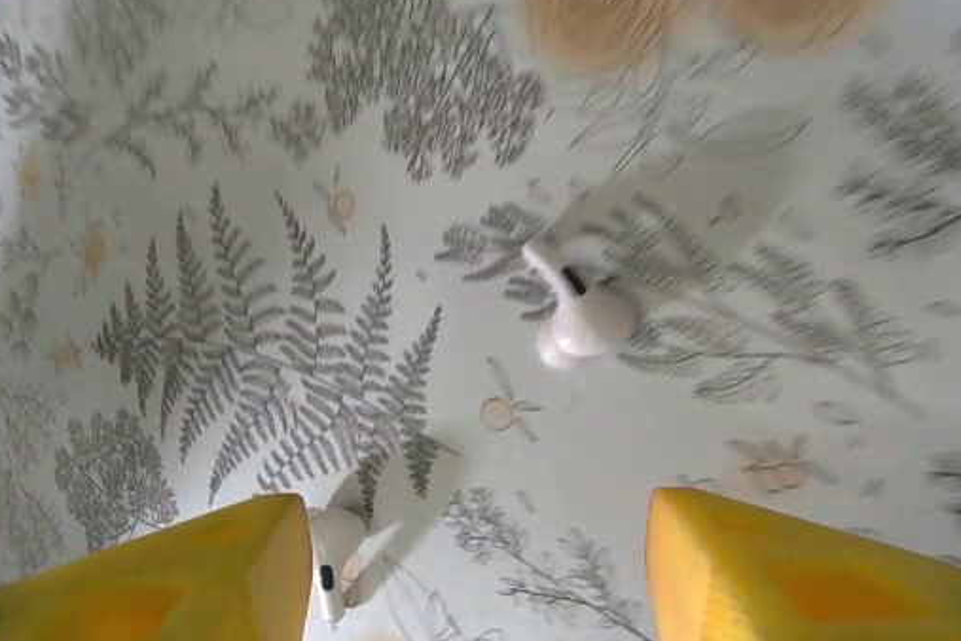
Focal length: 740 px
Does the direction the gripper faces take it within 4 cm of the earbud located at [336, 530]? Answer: no
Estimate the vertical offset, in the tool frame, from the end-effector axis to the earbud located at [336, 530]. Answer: 7.9 cm down
